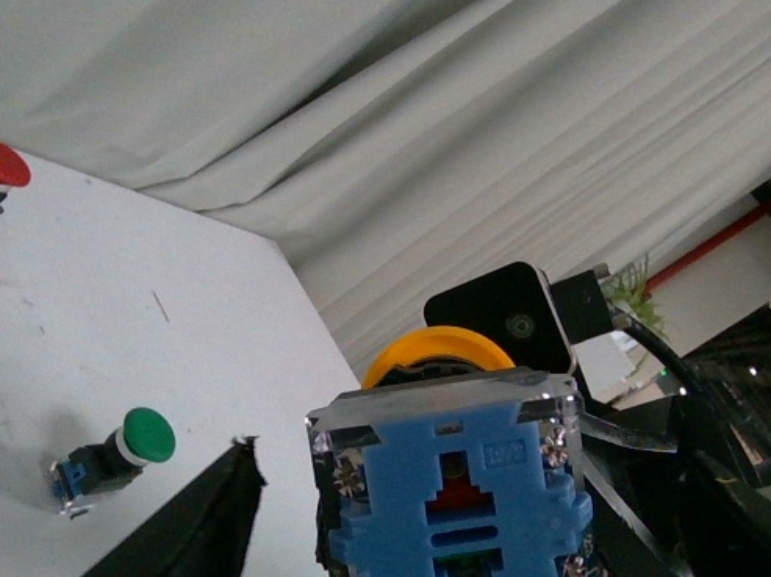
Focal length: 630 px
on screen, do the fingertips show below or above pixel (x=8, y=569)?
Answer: Above.
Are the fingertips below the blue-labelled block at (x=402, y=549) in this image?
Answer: No.
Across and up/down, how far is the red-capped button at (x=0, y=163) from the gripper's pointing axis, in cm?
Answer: 27.6 centimetres left and 4.7 centimetres down.
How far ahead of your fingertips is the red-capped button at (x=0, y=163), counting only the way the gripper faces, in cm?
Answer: Roughly 32.7 centimetres.
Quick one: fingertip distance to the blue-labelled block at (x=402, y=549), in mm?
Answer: Roughly 23 millimetres.
